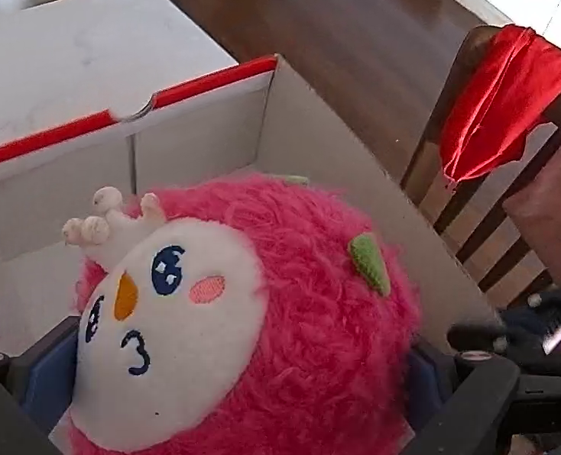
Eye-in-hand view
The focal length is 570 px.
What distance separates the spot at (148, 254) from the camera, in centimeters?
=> 12.2 cm
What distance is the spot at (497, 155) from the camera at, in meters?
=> 0.612 m
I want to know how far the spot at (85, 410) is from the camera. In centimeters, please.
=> 11.6 cm
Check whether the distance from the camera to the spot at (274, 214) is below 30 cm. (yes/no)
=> yes
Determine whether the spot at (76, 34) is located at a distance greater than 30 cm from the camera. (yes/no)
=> yes
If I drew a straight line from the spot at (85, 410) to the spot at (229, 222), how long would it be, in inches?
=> 2.1 in
